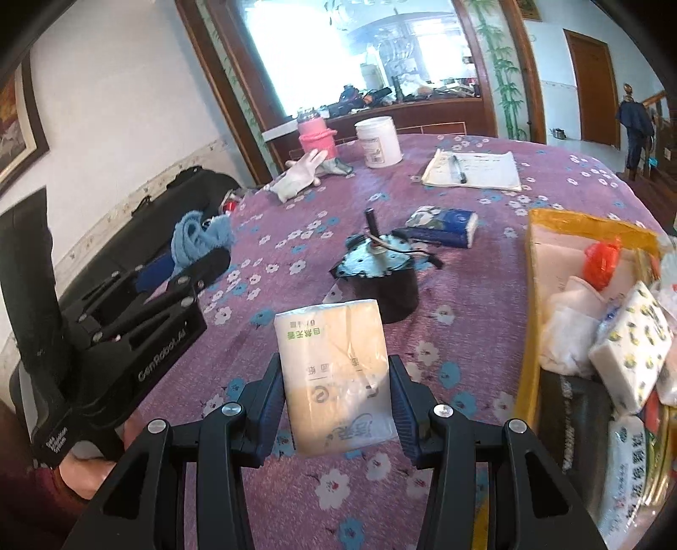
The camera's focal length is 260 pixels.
[request] Does the camera see the tissue pack located at <337, 377> from a shorter distance than the dark motor located at <377, 279>? Write 1 for yes and 0 for no.
[reply] 1
[request] What's the 3D distance the surface at <342, 210> to the dark motor located at <377, 279>?
[reply] 253mm.
[request] From the camera, how far is the surface at <224, 96>?
[reply] 1214mm.
[request] Nearer to camera: the surface at <342, 210>, or the surface at <291, 366>?
[reply] The surface at <291, 366>.
[request] Not the pixel distance, the real one: how far is the tissue pack located at <337, 377> from the surface at <311, 459>?
[reply] 93mm.
